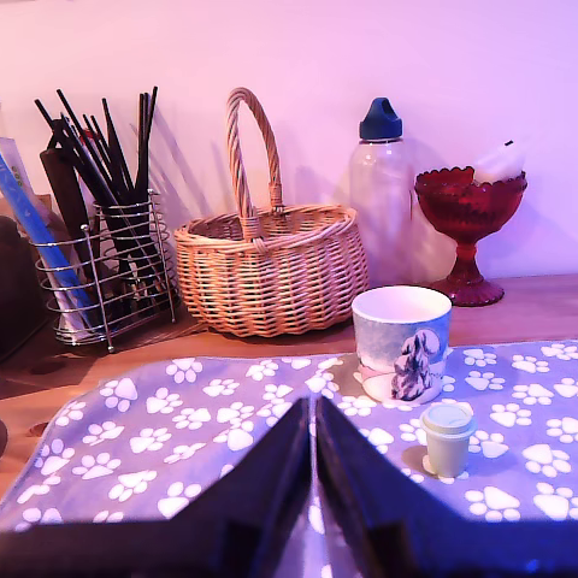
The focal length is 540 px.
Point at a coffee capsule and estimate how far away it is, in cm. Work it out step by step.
Location: (449, 438)
Endpoints: (447, 403), (447, 477)
Apparent size = 477 − 403 = 74 px
Physical size ≈ 4.8 cm
Depth = focal length × physical size / apparent size = 540 × 4.8 / 74 = 35.0 cm
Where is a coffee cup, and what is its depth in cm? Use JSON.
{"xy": [402, 341], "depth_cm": 41.5}
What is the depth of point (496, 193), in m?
0.571
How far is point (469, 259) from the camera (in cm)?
64.7
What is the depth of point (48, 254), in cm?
56.3
